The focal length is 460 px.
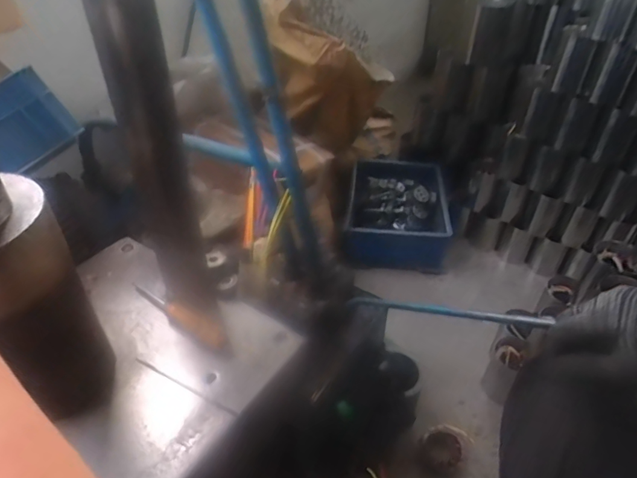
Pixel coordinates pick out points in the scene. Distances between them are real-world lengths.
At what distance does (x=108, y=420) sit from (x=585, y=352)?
51.3cm

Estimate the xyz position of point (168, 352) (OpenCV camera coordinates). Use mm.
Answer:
(-199, 150, 606)

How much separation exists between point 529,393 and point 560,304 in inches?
16.84

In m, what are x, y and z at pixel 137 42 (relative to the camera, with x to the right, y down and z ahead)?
(-0.175, -0.190, 0.442)

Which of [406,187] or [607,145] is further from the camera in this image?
[406,187]

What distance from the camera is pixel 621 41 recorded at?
3.203ft

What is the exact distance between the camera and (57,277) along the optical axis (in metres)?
0.45

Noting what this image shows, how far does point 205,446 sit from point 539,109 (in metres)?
1.09

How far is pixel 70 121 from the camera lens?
0.72 m

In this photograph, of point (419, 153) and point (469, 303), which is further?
point (419, 153)

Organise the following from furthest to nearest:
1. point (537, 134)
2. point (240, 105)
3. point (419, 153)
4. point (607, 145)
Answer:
point (419, 153)
point (537, 134)
point (607, 145)
point (240, 105)

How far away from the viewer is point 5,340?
0.48 meters

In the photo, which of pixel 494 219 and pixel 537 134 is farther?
pixel 494 219

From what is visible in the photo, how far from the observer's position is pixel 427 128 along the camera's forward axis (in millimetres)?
1571

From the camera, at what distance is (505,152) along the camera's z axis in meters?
1.30

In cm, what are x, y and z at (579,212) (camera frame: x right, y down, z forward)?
(66.7, -6.7, 117.0)

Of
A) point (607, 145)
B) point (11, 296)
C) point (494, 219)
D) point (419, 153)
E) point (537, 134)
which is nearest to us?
point (11, 296)

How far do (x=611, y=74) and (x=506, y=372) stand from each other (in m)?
0.69

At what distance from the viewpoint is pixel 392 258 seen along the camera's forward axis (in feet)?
4.39

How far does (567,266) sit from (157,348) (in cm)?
109.6

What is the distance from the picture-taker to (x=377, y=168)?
62.25 inches

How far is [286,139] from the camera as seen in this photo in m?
0.64

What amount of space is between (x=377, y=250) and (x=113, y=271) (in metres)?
0.79
